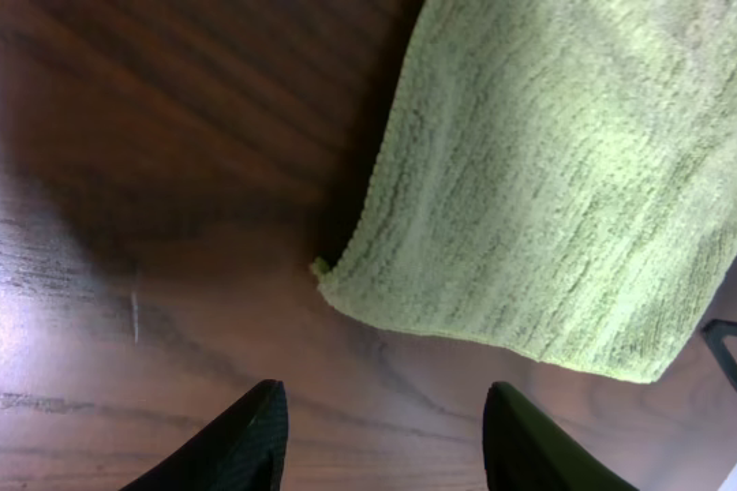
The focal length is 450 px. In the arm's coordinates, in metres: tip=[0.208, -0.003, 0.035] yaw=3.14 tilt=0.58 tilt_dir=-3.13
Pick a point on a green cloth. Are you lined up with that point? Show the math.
Green cloth: pixel (583, 177)
Where the gripper would land: (285, 296)
Error right in the picture ~ 0.126 m
Error up in the picture ~ 0.019 m
Picture right, in the arm's axes = (cos(yaw), sin(yaw)) = (cos(3.14), sin(3.14)) = (-1.000, 0.002)
Picture up, in the arm's axes = (-sin(yaw), cos(yaw)) = (-0.002, -1.000)
Move = error right * picture right + error up * picture up = 0.126 * (-1.000, 0.002) + 0.019 * (-0.002, -1.000) = (-0.126, -0.019) m
New position = tip + move = (0.208, -0.003) + (-0.126, -0.019) = (0.082, -0.022) m
Distance to move = sqrt((-0.126)**2 + (-0.019)**2) = 0.127 m
Lined up (within 0.02 m)? 0.127 >= 0.02, so no
